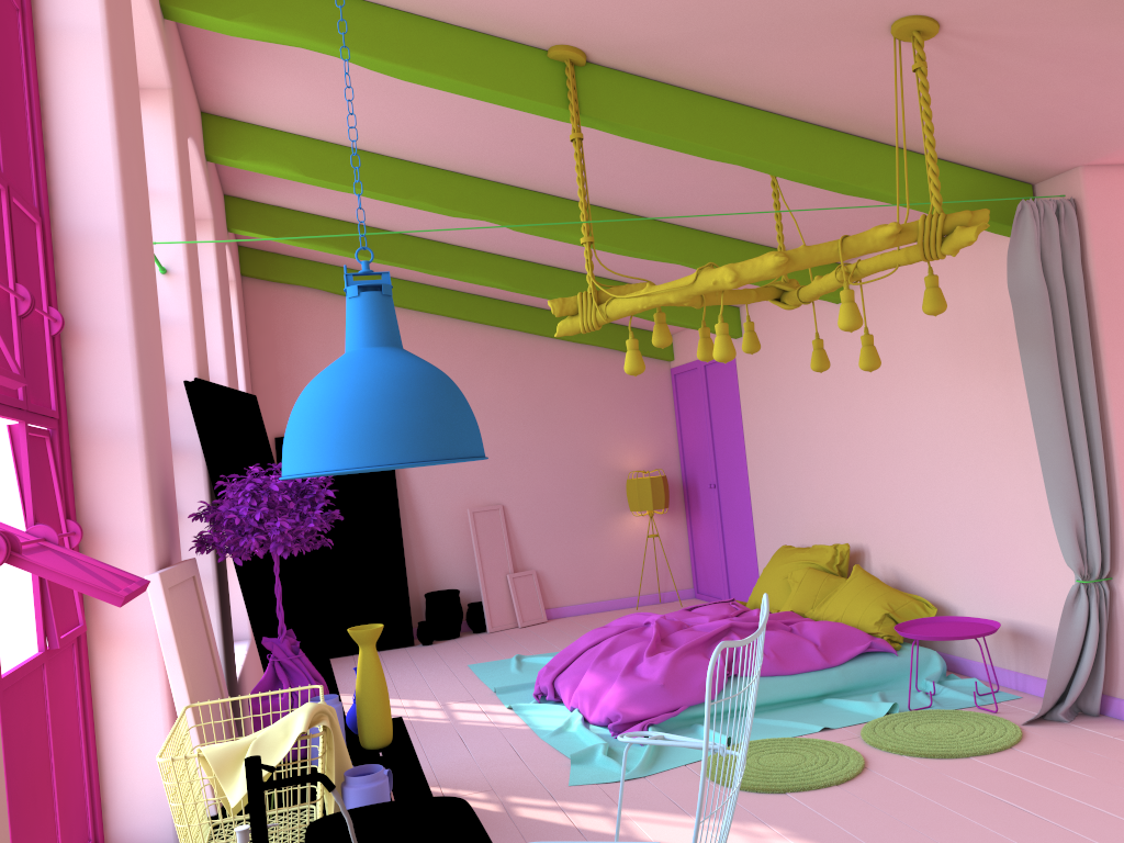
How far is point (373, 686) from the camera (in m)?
3.090
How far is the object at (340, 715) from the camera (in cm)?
303.8
